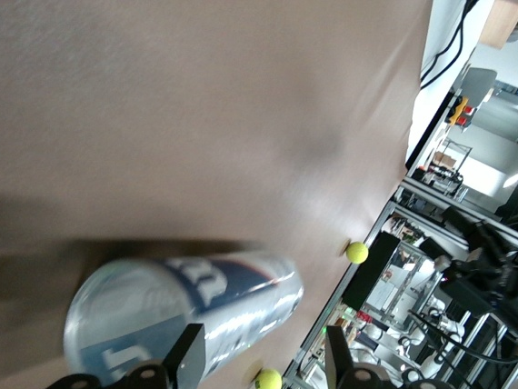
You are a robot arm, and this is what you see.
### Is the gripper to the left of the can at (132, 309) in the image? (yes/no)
No.

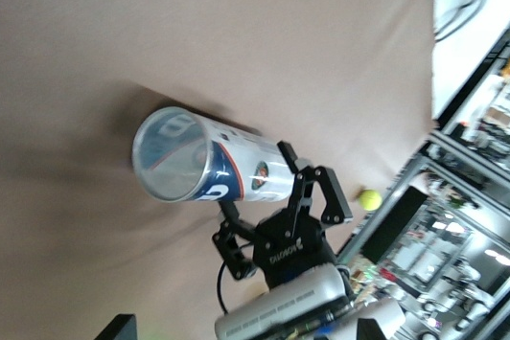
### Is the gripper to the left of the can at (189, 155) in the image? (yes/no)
No.

